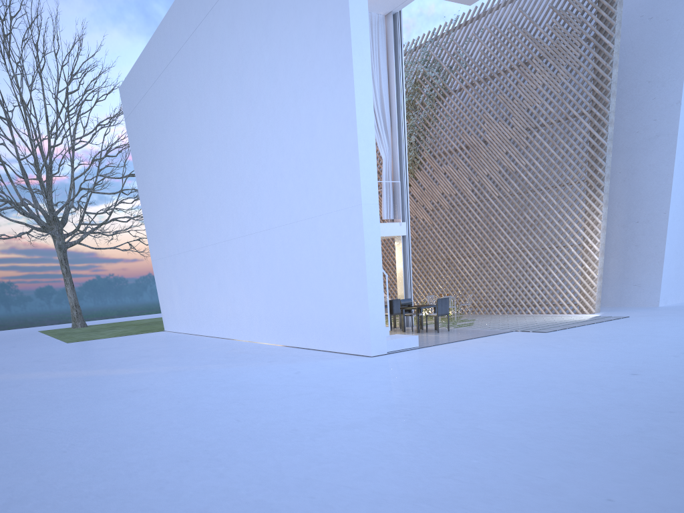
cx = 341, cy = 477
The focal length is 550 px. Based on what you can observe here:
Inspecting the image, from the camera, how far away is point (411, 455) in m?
2.51

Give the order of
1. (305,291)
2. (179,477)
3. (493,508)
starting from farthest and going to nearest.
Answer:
(305,291) > (179,477) > (493,508)

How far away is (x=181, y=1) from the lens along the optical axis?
709cm

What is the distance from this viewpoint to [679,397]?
10.0 feet

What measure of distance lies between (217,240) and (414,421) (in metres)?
6.31

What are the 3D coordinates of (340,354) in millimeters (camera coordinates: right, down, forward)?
(-18, -1327, 5923)

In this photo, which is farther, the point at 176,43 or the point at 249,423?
the point at 176,43

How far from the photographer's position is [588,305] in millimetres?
7596

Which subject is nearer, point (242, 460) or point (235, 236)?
point (242, 460)

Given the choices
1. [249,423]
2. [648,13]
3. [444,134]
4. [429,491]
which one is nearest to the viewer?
[429,491]

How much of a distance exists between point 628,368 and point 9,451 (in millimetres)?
4104

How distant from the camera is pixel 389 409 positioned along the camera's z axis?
3388 millimetres

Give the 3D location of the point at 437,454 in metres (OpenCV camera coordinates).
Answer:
(0.43, -0.10, 2.49)

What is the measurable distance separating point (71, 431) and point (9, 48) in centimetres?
1591

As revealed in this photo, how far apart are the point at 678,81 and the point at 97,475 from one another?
8499 millimetres

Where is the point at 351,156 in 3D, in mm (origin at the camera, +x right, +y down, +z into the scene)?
(82, -2912, 4989)

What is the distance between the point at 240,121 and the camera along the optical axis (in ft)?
21.6

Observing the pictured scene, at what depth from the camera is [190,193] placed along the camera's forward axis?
849 cm

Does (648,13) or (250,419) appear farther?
(648,13)

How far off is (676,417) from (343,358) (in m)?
3.46

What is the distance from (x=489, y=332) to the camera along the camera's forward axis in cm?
657

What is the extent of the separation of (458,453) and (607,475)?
0.63 meters

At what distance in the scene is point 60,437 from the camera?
135 inches
